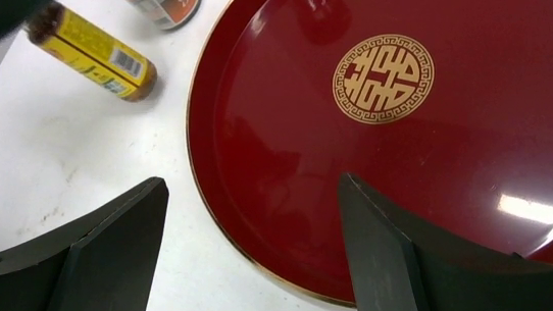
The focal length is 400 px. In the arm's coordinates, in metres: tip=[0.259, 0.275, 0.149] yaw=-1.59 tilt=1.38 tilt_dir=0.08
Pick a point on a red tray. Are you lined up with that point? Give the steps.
Red tray: pixel (404, 51)
Where the gripper would land, going straight down: (354, 246)
Gap right in the image ~ 0.054 m
Gap up in the image ~ 0.127 m
Image right, in the arm's axes = (cos(yaw), sin(yaw)) = (cos(-1.59), sin(-1.59)) = (-0.019, -1.000)
Image up, in the arm's axes = (-sin(yaw), cos(yaw)) = (1.000, -0.019)
Move = gap right * image right + gap up * image up = 0.054 * (-0.019, -1.000) + 0.127 * (1.000, -0.019) = (0.126, -0.056) m
New position = tip + move = (0.259, 0.275) + (0.126, -0.056) = (0.385, 0.219) m
Length of the move = sqrt(0.126**2 + (-0.056)**2) = 0.138 m
Lined up (within 0.02 m)? 0.138 >= 0.02, so no
